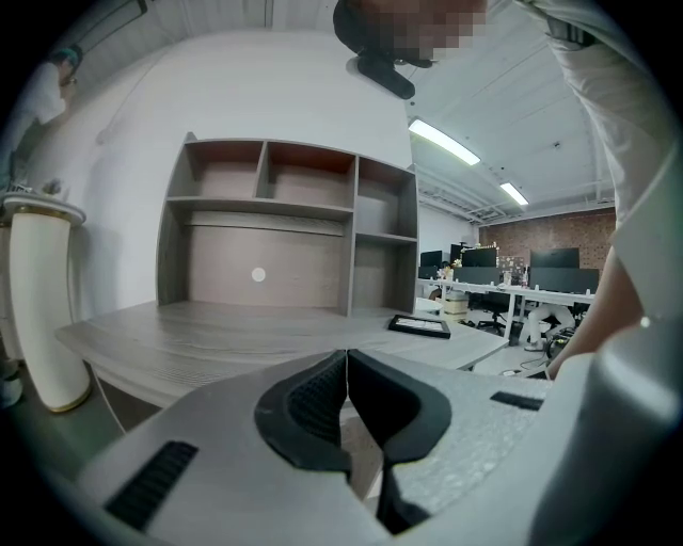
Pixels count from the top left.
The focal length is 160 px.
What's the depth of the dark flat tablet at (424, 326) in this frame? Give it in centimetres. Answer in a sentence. The dark flat tablet at (424, 326) sits 38.9 centimeters from the camera.
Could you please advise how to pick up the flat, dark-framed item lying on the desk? Grip it gently by its edges.
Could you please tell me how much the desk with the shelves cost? I can't tell its price from the photo.
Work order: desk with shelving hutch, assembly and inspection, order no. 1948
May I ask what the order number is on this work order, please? Order no. 1948
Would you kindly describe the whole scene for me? A wooden-looking desk with an empty shelving hutch stands against a white wall, seen past the black-tipped jaws of a gripper. To the right is an office area with monitors on white desks, a brick wall and bright ceiling lights. A person is close to the camera on the right, and another figure is at the far left.
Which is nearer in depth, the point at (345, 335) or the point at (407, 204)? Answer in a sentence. The nearer to the camera, of the point at (345, 335) and the point at (407, 204), is the point at (345, 335).
